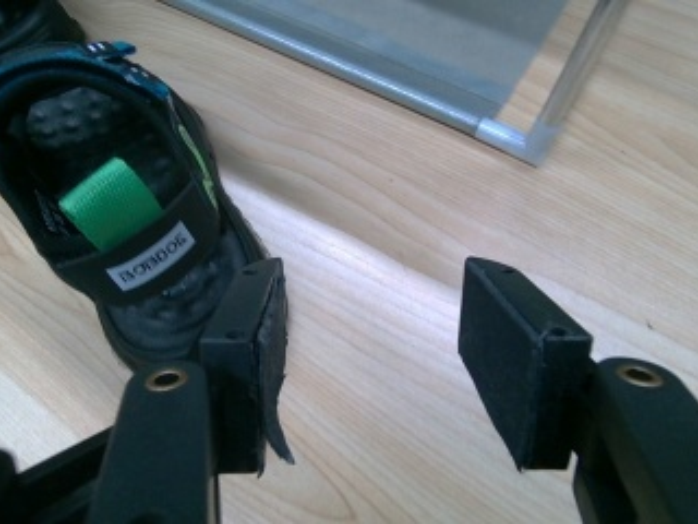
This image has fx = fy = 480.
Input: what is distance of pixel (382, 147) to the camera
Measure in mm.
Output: It's about 247 millimeters away.
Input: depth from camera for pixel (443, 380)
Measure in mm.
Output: Somewhere near 194 millimeters.
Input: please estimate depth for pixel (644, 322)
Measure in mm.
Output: I'd say 205 millimeters.
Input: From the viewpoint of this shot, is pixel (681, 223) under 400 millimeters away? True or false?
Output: True
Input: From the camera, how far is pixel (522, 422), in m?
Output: Pixel (522, 422) sits about 0.077 meters away.
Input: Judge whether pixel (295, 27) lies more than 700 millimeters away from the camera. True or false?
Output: False
